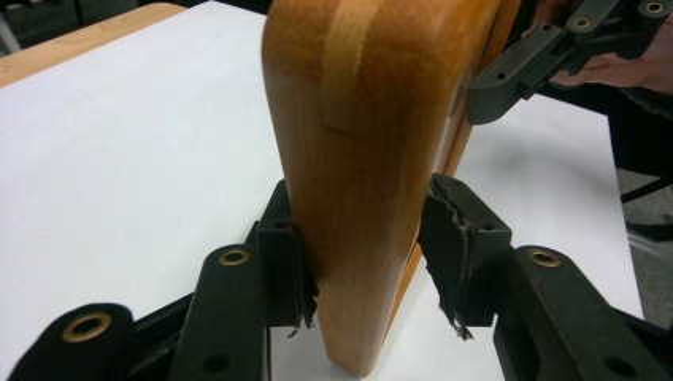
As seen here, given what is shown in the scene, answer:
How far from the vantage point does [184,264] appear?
0.647 feet

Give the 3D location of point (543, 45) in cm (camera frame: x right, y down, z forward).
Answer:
(7.9, -5.6, 13.1)

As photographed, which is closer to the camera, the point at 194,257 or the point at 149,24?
the point at 194,257

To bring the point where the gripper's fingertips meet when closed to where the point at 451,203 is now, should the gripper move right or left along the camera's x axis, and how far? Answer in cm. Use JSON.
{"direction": "right", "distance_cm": 1.8}

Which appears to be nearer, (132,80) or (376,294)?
(376,294)

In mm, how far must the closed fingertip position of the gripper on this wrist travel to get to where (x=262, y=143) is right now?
182

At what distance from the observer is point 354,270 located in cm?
7.7

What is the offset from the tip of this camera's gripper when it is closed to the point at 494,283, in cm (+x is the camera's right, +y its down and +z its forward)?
(2.4, 1.2, -4.1)

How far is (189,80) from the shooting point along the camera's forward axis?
328 millimetres

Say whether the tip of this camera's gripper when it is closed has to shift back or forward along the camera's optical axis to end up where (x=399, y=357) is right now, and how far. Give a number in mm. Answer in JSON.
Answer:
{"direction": "forward", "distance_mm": 60}

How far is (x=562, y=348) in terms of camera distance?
0.158 ft

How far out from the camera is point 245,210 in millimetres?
228

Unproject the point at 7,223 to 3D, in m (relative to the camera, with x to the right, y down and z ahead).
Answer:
(-0.196, 0.019, 0.204)

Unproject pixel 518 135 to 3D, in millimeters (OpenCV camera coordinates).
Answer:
(170, -52, 321)

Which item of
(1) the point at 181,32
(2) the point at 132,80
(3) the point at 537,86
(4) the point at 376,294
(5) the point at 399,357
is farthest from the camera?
(1) the point at 181,32

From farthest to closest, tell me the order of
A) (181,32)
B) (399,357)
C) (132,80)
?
1. (181,32)
2. (132,80)
3. (399,357)

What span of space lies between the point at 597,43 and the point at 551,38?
0.067 feet

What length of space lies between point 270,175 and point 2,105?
22.9 centimetres

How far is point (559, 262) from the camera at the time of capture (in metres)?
0.066

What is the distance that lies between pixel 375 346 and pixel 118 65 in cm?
35.5

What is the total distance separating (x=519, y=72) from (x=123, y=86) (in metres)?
0.322

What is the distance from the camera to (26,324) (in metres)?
0.167

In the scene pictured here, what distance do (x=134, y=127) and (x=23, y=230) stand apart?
0.105 m

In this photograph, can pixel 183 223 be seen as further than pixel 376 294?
Yes

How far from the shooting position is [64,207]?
215mm

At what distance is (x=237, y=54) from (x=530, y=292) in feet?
1.244

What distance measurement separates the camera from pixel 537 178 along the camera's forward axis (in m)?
0.282
